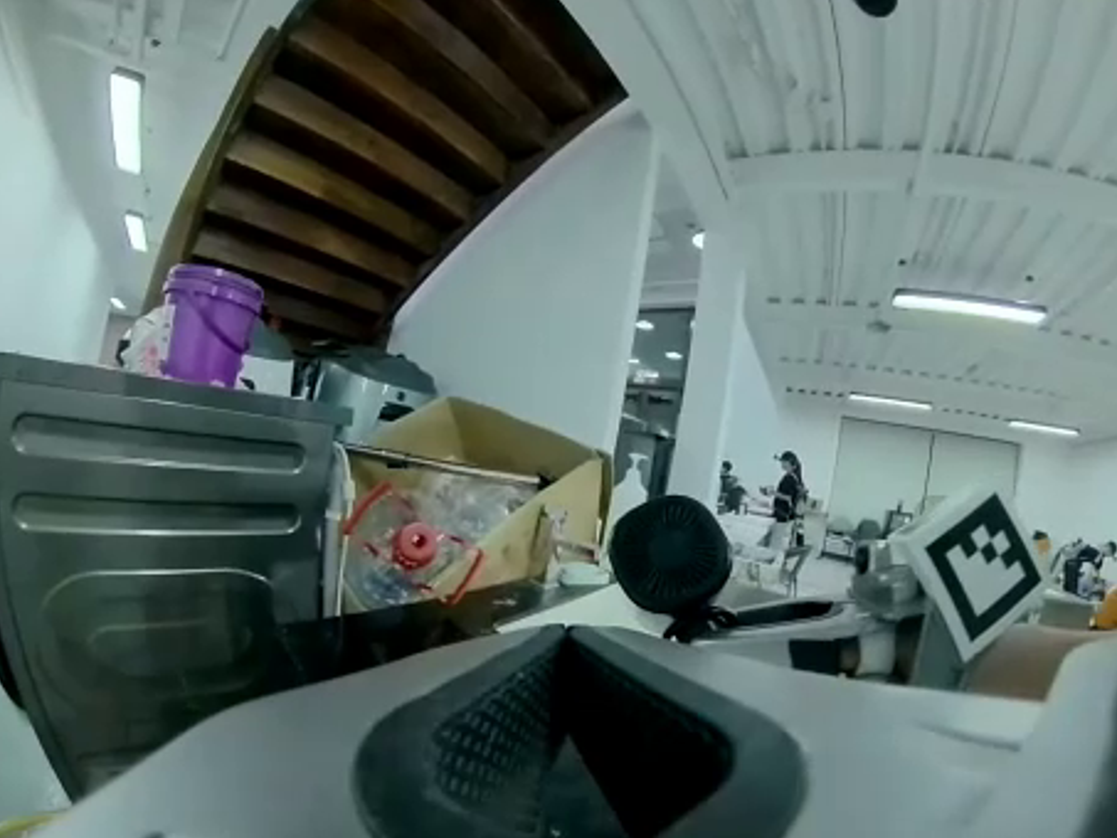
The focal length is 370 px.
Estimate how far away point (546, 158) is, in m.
1.549
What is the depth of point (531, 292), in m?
1.684
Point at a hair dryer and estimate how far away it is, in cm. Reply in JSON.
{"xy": [671, 558], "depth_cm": 20.7}
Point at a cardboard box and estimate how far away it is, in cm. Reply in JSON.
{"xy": [450, 516], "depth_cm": 69.8}
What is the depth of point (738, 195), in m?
1.827
